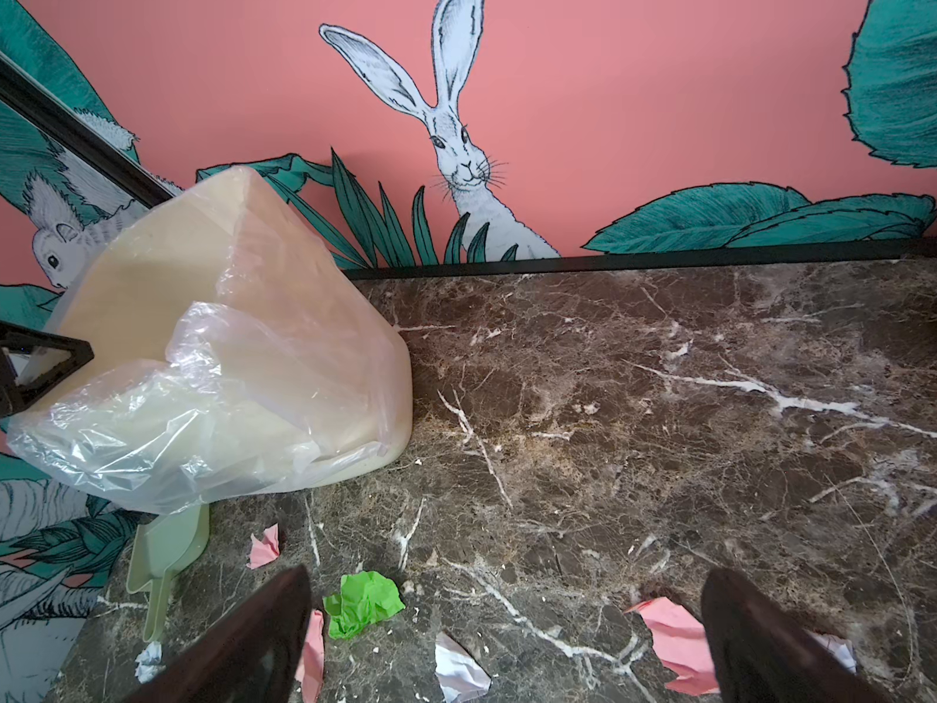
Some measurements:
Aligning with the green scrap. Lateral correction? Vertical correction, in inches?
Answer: 5.4 inches to the left and 11.6 inches down.
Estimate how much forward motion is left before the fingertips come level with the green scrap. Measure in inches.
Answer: 7.7 inches.
